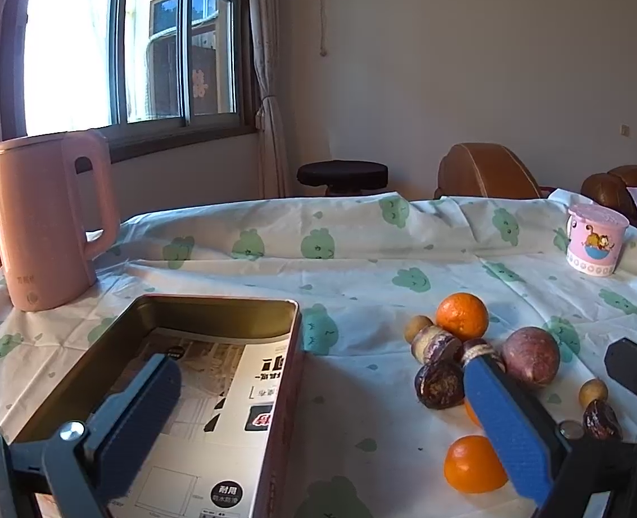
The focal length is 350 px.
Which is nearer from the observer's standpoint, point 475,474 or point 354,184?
point 475,474

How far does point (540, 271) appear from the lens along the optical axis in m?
0.394

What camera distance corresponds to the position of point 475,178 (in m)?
1.300

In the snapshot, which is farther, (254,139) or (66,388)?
(254,139)

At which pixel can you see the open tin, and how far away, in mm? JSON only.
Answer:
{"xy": [275, 414], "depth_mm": 159}

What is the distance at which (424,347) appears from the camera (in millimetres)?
244

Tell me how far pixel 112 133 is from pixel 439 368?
58.79 inches

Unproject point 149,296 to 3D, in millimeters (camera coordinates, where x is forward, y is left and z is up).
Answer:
(277, 149, -33)

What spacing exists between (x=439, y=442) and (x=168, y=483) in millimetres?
167

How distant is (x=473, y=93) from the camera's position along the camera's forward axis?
2.089 m

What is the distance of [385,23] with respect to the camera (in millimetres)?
2047

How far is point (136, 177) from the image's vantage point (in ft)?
4.301

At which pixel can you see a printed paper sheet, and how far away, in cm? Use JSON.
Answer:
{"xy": [213, 414], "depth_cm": 21.1}

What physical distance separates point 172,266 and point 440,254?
0.352 metres

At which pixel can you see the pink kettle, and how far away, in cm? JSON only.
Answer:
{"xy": [47, 217], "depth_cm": 31.6}

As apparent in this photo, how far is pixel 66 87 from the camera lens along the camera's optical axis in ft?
3.099

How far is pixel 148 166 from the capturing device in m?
1.370

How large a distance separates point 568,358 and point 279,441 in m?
0.250

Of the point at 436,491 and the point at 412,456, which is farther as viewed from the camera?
the point at 412,456

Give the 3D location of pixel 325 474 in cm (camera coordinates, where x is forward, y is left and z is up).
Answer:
(16.9, -0.4, -12.3)
